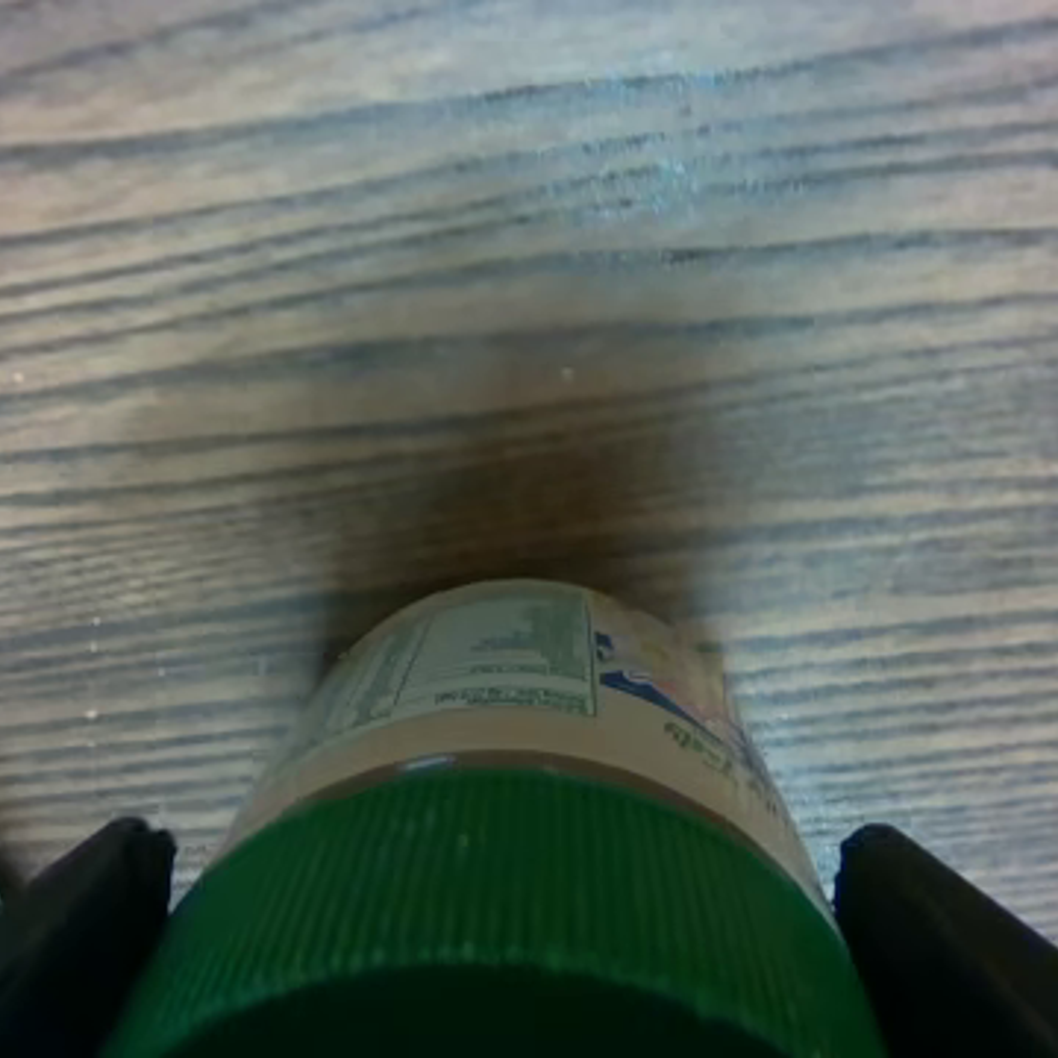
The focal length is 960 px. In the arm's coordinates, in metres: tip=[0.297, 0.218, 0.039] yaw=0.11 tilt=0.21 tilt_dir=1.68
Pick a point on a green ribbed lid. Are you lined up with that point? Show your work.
Green ribbed lid: at (506, 930)
Going straight down, the gripper lands at: (527, 689)
Offset right in the picture ~ -0.001 m
Offset up in the picture ~ 0.014 m (measured parallel to the ground, though from here the point appears below the landing spot)
Picture right, in the arm's axes = (cos(yaw), sin(yaw)) = (cos(0.11), sin(0.11)) = (0.994, 0.110)
Picture up, in the arm's axes = (-sin(yaw), cos(yaw)) = (-0.110, 0.994)
Move = offset right * picture right + offset up * picture up = -0.001 * (0.994, 0.110) + 0.014 * (-0.110, 0.994) = (-0.003, 0.014) m
New position = tip + move = (0.297, 0.218) + (-0.003, 0.014) = (0.294, 0.232) m
Length of the move = sqrt((-0.003)**2 + 0.014**2) = 0.014 m
Lined up (within 0.02 m)? 0.014 < 0.02, so yes
